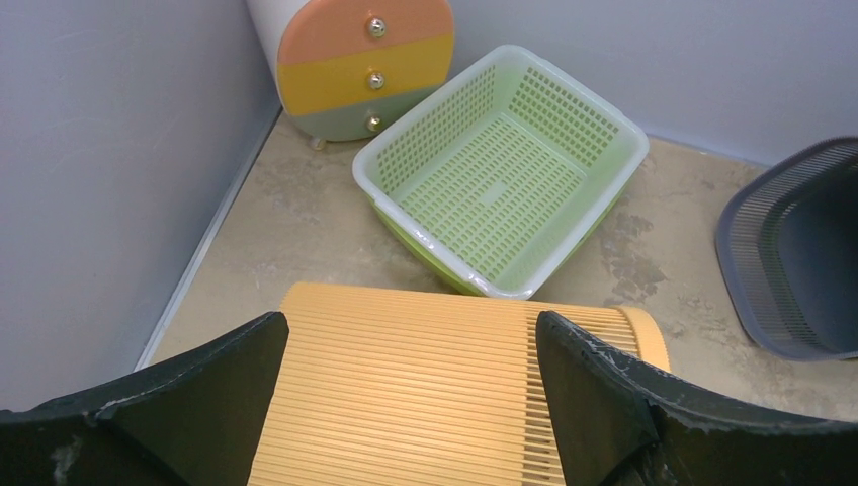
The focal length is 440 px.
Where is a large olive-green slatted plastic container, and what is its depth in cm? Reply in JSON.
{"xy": [493, 174], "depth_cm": 66.4}
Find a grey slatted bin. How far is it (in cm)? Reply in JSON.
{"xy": [787, 225], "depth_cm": 66.0}
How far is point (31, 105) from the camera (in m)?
0.334
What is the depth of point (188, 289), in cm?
53.7
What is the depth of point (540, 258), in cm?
56.2
